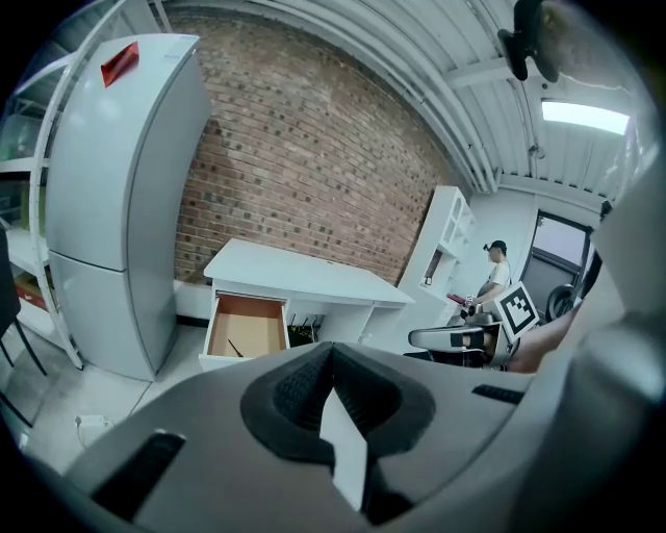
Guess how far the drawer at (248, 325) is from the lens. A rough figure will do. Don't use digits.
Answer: six hundred forty-four millimetres
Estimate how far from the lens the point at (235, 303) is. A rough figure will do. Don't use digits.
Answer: six hundred twenty-one millimetres
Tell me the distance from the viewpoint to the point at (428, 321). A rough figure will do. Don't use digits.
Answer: one thousand four hundred twenty-seven millimetres
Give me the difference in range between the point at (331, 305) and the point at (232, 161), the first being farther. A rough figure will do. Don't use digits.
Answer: five hundred sixty-nine millimetres
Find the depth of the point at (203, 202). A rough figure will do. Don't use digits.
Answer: seven hundred eighty-five millimetres
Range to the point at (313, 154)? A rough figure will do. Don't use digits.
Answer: nine hundred seventy-five millimetres
